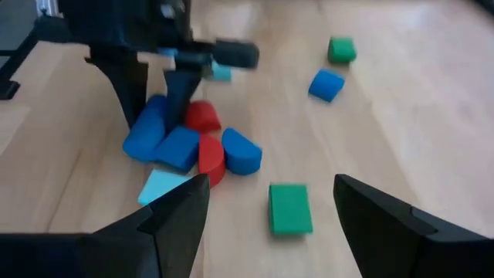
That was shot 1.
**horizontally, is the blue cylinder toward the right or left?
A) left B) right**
B

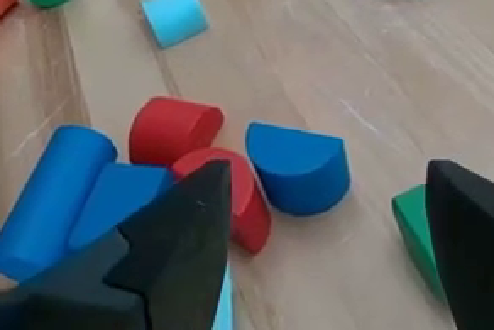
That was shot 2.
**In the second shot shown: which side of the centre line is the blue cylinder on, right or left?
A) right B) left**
B

